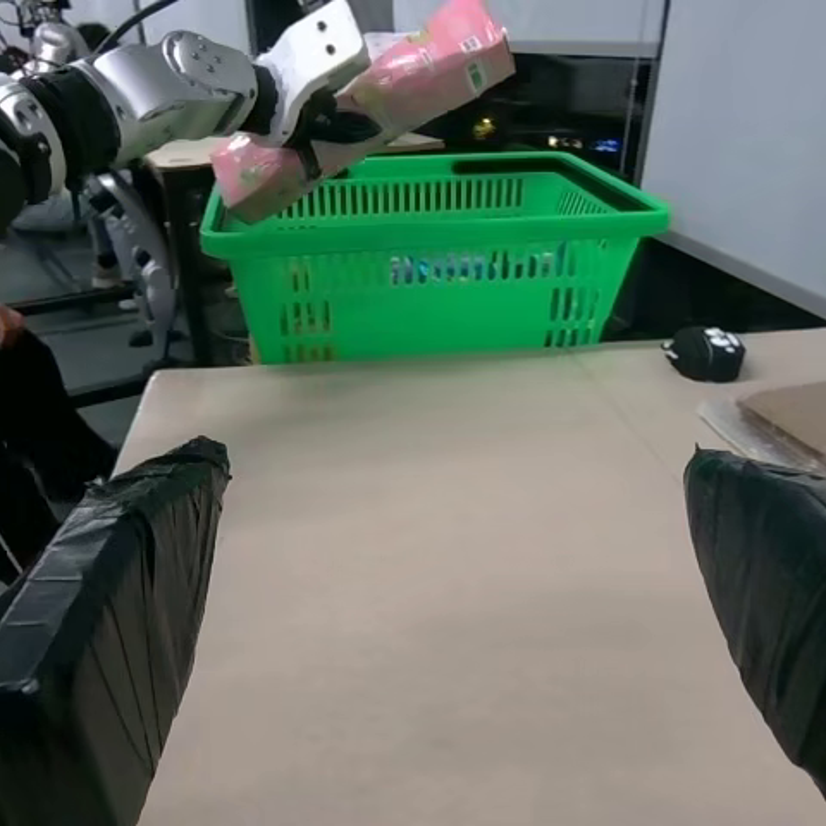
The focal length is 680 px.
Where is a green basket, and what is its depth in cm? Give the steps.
Location: (493, 284)
Edge pixels: (231, 267), (635, 242)
Size in the image = √((635 - 231)² + (267 - 242)²) = 405 px
True size ≈ 34.2 cm
Distance = focal length × true size / size in the image = 680 × 34.2 / 405 = 57.4 cm
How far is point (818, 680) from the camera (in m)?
0.069
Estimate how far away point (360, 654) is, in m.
0.329
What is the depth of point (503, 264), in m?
0.585
